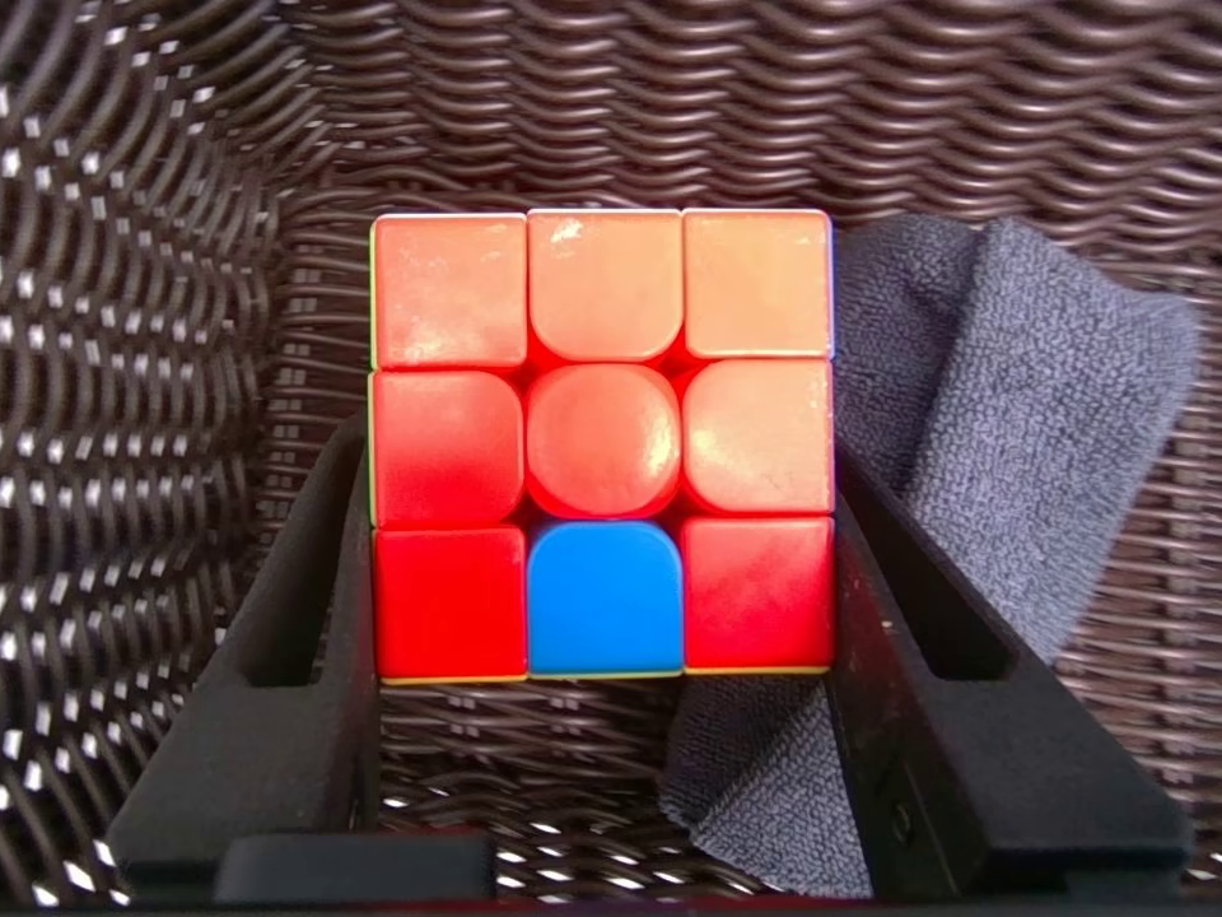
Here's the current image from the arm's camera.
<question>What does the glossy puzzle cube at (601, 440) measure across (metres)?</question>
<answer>0.060 metres</answer>
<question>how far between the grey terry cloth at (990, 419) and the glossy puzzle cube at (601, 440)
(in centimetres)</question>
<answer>7.4 centimetres</answer>
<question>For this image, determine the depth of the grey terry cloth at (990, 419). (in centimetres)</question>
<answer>13.5 centimetres</answer>
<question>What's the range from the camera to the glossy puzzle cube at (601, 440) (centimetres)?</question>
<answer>10.5 centimetres</answer>
